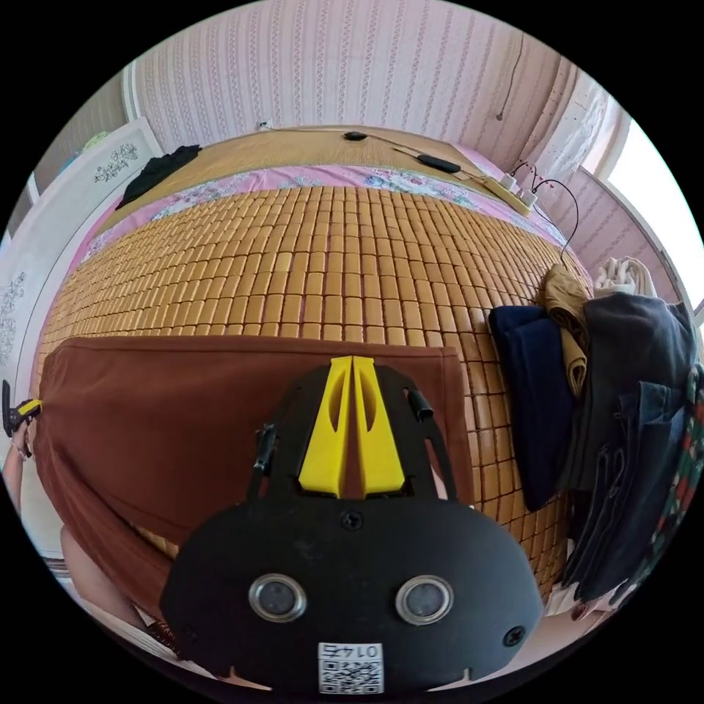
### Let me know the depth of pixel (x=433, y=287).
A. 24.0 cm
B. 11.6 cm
A.

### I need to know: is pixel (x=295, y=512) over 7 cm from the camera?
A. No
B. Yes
A.

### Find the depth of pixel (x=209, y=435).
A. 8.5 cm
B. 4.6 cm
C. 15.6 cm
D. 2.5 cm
C.

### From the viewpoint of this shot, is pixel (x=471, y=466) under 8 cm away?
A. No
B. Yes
A.

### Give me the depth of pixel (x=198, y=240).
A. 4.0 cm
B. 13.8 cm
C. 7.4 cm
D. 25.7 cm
D.

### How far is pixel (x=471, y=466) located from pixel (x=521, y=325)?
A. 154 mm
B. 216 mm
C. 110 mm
A.

